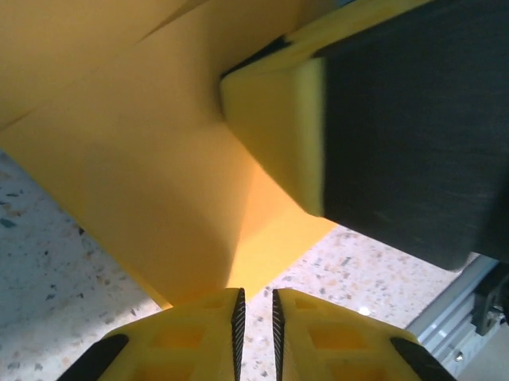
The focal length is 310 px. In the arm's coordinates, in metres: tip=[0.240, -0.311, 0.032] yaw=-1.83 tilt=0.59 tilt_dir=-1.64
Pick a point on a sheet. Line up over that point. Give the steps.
Sheet: at (143, 159)
Where the gripper would land: (227, 269)
Gap right in the image ≈ -0.024 m
Gap up in the image ≈ 0.044 m
Image right, in the arm's axes = (cos(yaw), sin(yaw)) = (cos(-1.83), sin(-1.83)) = (-0.256, -0.967)
Image up, in the arm's axes = (-sin(yaw), cos(yaw)) = (0.967, -0.256)
Move = gap right * image right + gap up * image up = -0.024 * (-0.256, -0.967) + 0.044 * (0.967, -0.256) = (0.049, 0.012) m
Goal = tip + move = (0.240, -0.311) + (0.049, 0.012) = (0.289, -0.299) m
Length of the move = sqrt(0.049^2 + 0.012^2) = 0.050 m
Lined up before the move (within 0.02 m)? 0.050 >= 0.02, so no
